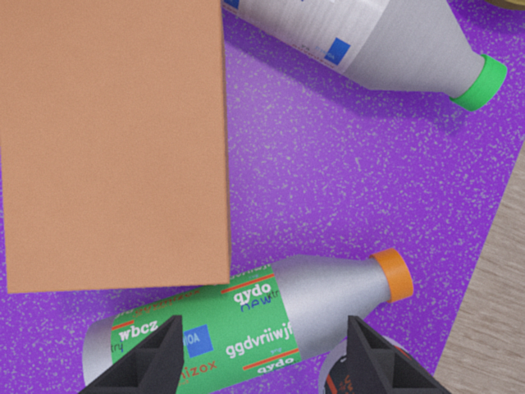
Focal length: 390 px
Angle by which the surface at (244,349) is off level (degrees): 5
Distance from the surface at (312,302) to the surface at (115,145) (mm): 123
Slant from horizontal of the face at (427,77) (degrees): 58
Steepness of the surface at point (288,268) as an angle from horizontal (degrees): 66
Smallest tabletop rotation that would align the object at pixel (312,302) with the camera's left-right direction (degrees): 18
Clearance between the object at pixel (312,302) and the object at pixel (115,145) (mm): 9
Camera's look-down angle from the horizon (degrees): 86
